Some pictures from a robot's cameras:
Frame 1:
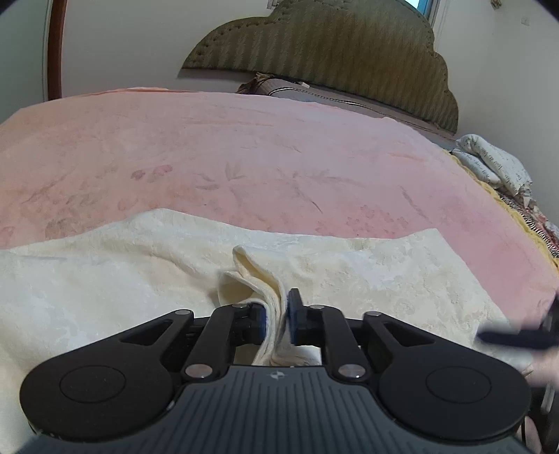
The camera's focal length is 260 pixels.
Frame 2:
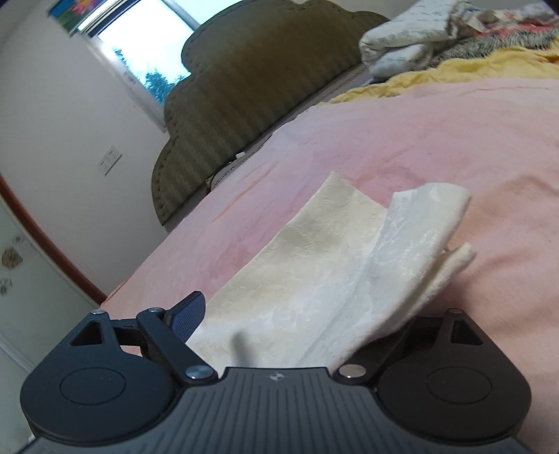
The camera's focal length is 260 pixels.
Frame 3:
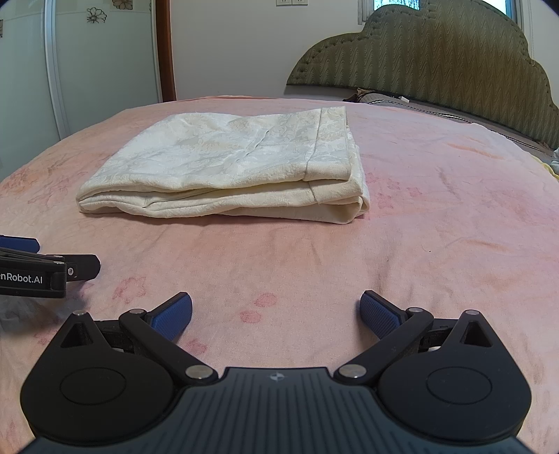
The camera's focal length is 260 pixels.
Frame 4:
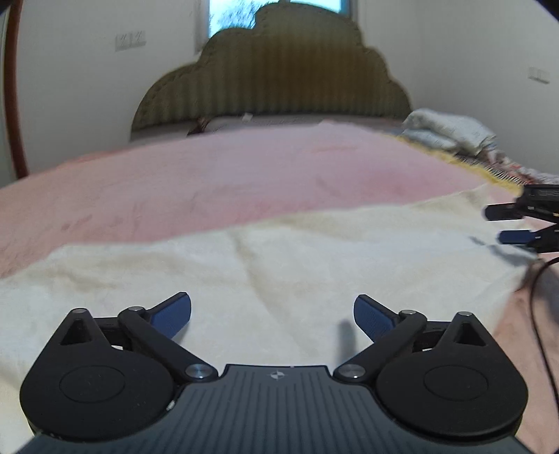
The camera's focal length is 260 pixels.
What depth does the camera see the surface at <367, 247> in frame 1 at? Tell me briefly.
Its depth is about 220mm.

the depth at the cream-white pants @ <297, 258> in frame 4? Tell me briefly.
Maybe 199mm.

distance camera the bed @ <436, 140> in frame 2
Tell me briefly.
That's 184mm.

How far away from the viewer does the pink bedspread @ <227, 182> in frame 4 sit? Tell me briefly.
I'd estimate 354mm.

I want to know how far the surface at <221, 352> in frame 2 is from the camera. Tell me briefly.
174mm from the camera.

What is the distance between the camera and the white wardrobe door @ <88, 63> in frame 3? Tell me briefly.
Roughly 742mm from the viewpoint.

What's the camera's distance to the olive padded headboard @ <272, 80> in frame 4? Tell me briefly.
1354mm.

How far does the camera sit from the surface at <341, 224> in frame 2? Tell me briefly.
It's about 171mm away.

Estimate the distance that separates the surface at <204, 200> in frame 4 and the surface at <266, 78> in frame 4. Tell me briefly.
1341mm

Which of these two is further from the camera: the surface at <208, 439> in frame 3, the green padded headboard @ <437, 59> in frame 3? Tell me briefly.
That would be the green padded headboard @ <437, 59> in frame 3.

